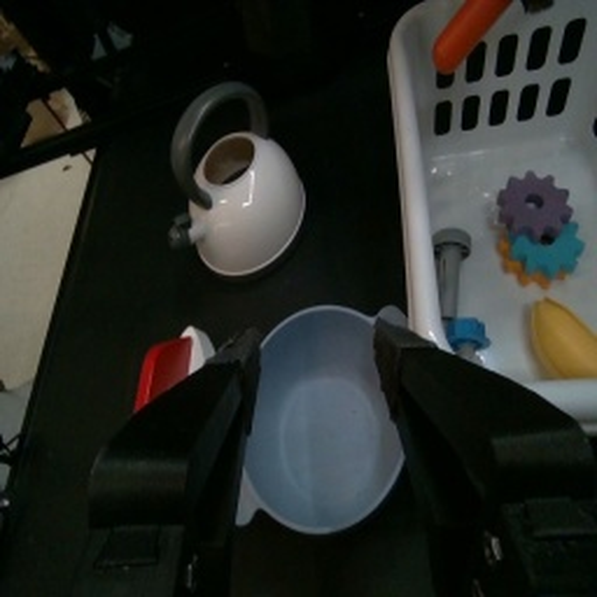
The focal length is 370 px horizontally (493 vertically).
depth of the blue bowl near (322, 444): 10.9 inches
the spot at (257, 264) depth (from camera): 13.9 inches
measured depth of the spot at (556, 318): 9.8 inches
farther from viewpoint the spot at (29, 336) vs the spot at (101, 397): The spot at (29, 336)
